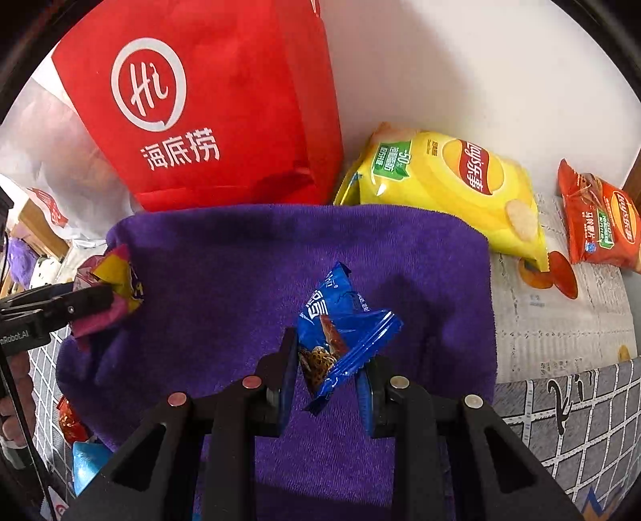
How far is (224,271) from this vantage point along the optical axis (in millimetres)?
186

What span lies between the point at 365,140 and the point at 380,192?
0.104m

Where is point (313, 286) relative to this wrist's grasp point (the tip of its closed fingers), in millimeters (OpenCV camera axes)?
(-10, -27, 40)

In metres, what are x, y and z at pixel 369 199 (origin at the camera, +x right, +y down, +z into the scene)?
(0.032, -0.054, 0.174)

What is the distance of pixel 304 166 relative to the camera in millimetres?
152

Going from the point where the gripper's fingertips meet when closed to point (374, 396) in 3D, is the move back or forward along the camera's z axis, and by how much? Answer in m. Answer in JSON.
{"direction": "back", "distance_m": 0.056}

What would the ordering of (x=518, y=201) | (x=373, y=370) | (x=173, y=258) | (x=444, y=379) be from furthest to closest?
(x=173, y=258)
(x=518, y=201)
(x=444, y=379)
(x=373, y=370)

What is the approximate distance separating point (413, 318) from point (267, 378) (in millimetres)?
95

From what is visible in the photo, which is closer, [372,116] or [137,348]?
[137,348]

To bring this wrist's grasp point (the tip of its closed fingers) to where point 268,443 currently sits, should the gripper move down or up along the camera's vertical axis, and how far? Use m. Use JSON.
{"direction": "down", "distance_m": 0.064}

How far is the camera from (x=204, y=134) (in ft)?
0.452

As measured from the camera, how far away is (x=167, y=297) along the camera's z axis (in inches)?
7.12

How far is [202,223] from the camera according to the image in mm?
190

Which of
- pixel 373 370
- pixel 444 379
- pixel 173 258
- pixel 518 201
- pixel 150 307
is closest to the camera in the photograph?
pixel 373 370

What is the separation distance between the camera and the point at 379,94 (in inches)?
7.42

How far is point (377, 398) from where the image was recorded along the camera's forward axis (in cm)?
7.2

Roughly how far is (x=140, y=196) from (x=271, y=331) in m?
0.222

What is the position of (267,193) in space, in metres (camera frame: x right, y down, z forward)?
(-0.044, -0.060, 0.175)

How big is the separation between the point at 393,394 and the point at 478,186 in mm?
172

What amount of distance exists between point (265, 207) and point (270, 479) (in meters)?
0.184

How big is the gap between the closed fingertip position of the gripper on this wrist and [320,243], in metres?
0.075

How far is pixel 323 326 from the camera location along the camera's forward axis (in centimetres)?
10.2

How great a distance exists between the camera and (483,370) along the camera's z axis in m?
0.094

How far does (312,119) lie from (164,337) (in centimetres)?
19.5

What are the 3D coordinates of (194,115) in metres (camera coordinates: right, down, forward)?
(-0.089, -0.106, 0.125)

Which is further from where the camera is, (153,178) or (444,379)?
(153,178)
